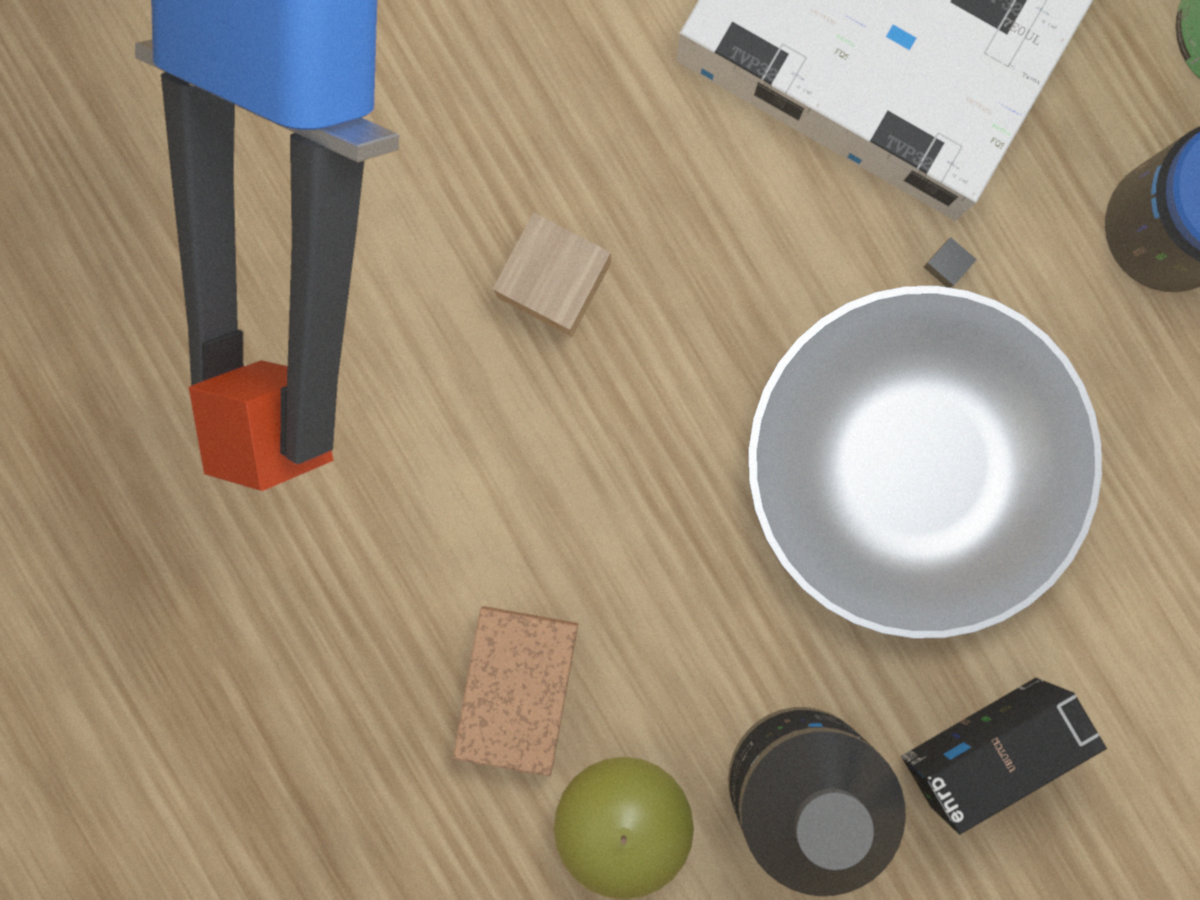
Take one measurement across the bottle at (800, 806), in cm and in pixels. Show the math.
Real size ≈ 6.6 cm
Edges: (742, 829), (892, 770)
Apparent size = √((892 - 742)² + (829 - 770)²) = 161 px
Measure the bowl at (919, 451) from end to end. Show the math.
Real size ≈ 15.9 cm
Edges: (835, 311), (1015, 612)
Apparent size = √((1015 - 835)² + (612 - 311)²) = 351 px
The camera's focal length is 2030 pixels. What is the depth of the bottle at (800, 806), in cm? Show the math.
Depth = focal length · real size / apparent size = 2030 · 6.6 / 161 = 83.2 cm
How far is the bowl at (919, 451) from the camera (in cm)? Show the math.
Depth = focal length · real size / apparent size = 2030 · 15.9 / 351 = 92.0 cm
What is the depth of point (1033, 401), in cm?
93.8
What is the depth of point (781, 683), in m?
0.950
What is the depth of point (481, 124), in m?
0.960
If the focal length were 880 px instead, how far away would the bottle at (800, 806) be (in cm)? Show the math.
Depth = focal length · real size / apparent size = 880 · 6.6 / 161 = 36.1 cm
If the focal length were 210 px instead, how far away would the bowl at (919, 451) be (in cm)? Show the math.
Depth = focal length · real size / apparent size = 210 · 15.9 / 351 = 9.5 cm
